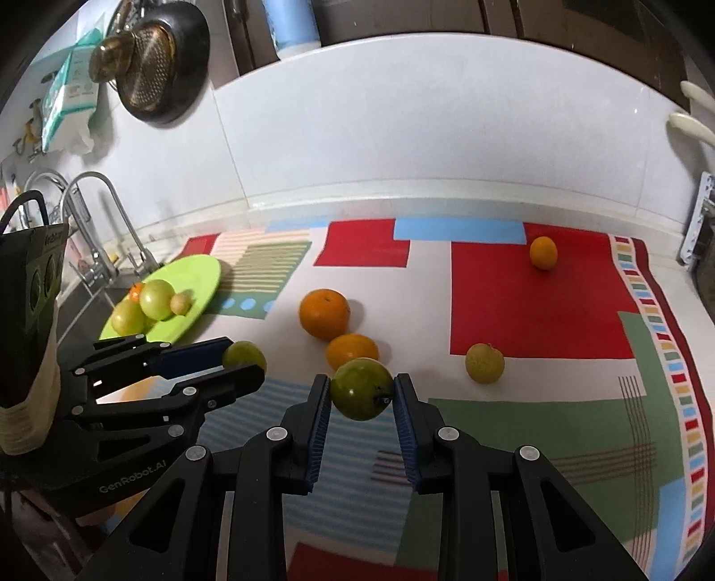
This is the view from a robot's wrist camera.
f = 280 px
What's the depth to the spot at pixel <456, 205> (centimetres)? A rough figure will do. Roughly 30 centimetres.
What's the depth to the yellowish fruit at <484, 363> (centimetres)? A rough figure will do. Roughly 16 centimetres.
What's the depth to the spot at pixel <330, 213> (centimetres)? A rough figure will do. Roughly 35 centimetres.
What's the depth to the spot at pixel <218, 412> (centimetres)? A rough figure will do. Roughly 18 centimetres.
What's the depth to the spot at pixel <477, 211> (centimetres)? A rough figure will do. Roughly 30 centimetres.
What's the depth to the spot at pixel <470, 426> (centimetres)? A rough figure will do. Roughly 15 centimetres.
